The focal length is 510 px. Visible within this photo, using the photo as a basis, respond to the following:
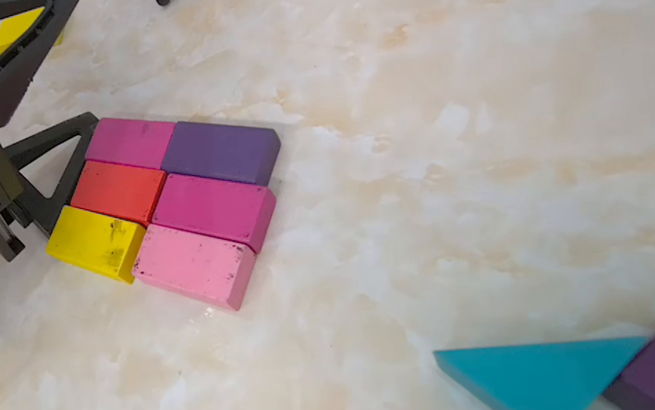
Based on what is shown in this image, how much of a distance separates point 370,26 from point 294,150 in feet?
0.24

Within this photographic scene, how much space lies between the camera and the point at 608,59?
26.2 cm

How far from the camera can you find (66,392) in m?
0.25

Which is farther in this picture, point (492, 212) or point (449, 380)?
point (492, 212)

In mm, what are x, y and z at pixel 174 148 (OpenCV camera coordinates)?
(-85, -31, 280)

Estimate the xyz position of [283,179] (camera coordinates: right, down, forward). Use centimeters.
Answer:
(-2.5, -1.2, 27.3)

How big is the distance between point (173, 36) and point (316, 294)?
19.8 cm

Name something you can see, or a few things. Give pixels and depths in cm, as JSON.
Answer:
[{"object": "triangles", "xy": [540, 383], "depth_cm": 18.4}, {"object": "six-block rectangle", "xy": [169, 203], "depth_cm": 26.6}]

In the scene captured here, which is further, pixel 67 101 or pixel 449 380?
pixel 67 101

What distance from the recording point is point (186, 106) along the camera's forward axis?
311mm

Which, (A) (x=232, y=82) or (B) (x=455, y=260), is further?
(A) (x=232, y=82)

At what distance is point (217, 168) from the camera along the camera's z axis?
0.27 m

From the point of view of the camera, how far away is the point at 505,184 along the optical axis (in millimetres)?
248

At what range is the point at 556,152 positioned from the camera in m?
0.25

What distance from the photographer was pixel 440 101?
27.2cm

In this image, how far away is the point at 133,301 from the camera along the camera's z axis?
0.26 metres

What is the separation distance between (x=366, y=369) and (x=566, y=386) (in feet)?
0.23

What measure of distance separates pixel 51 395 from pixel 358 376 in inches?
6.63
